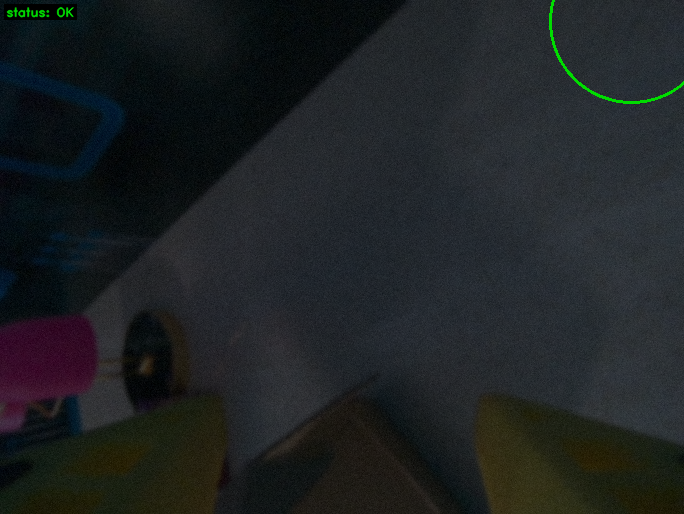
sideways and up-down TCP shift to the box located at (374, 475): 2 centimeters to the right, then 26 centimeters down
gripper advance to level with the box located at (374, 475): 18 centimeters
